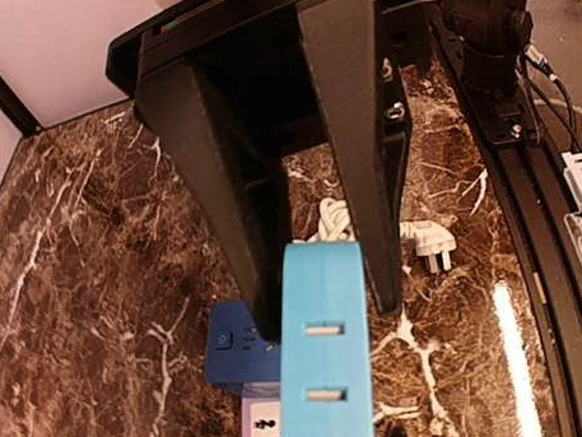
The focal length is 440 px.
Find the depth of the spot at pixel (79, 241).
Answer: 501 millimeters
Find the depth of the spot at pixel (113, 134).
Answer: 604 millimeters
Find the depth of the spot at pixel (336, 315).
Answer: 77 millimeters
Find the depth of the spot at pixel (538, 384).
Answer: 290 millimeters
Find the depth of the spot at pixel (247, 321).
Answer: 285 millimeters
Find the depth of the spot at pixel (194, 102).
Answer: 108 millimeters
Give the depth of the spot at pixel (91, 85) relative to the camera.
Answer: 706 millimeters
